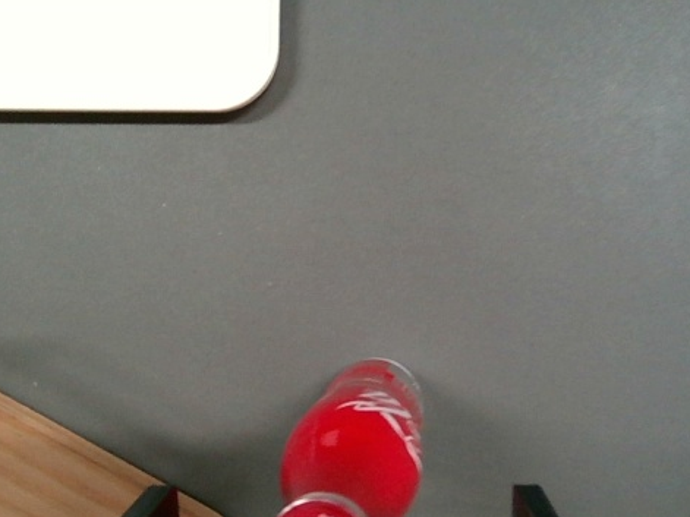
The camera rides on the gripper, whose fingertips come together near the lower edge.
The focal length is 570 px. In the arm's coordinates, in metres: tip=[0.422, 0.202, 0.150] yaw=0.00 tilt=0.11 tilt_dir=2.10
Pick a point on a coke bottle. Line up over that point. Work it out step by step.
Coke bottle: at (349, 470)
Where the gripper would land: (339, 496)
Gap right in the image ≈ -0.001 m
Gap up in the image ≈ -0.005 m (measured in the arm's xy plane; from this camera angle, the point appears above the landing spot)
Image right, in the arm's axes = (cos(yaw), sin(yaw)) = (cos(0.00), sin(0.00)) = (1.000, 0.000)
Image up, in the arm's axes = (-sin(yaw), cos(yaw)) = (0.000, 1.000)
Move = gap right × image right + gap up × image up = -0.001 × (1.000, 0.000) + (-0.005) × (0.000, 1.000) = (-0.001, -0.005) m
New position = tip + move = (0.422, 0.202) + (-0.001, -0.005) = (0.421, 0.197) m
Distance to move = √((-0.001)² + (-0.005)²) = 0.005 m
Lined up already (within 0.02 m)? 0.005 < 0.02, so yes
